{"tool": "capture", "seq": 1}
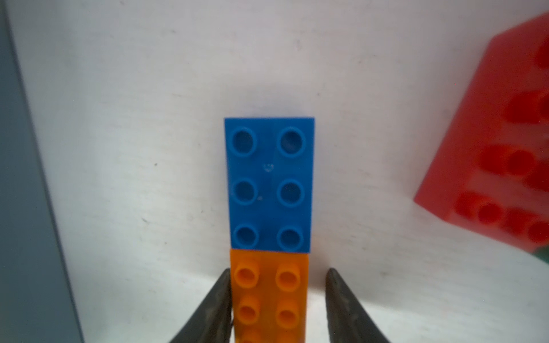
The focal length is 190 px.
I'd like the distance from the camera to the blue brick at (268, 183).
The blue brick at (268, 183) sits about 7 cm away.
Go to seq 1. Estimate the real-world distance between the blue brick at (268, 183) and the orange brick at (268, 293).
Looks like 4 cm.
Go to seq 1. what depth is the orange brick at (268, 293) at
About 8 cm from the camera.
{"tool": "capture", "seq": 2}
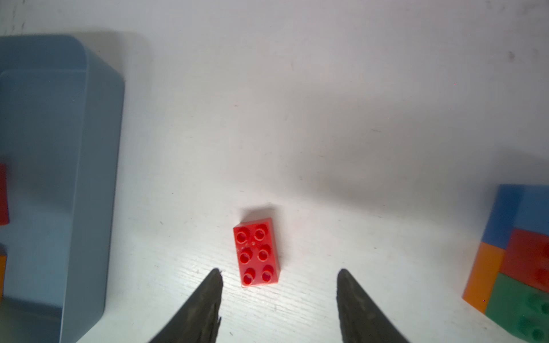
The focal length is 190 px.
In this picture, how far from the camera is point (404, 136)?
It's 17 cm away.
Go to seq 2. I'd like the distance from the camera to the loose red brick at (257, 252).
The depth is 16 cm.
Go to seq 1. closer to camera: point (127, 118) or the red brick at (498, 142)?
The red brick at (498, 142) is nearer.
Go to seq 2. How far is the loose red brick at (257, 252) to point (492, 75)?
roughly 25 cm
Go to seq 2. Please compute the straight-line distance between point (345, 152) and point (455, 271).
roughly 13 cm
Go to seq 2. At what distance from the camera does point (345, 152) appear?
I'd say 18 cm.
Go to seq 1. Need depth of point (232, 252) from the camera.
Looks like 7 cm.
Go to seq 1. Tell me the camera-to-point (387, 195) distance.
Somewhere near 8 cm.
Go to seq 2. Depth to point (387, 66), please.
Around 18 cm.
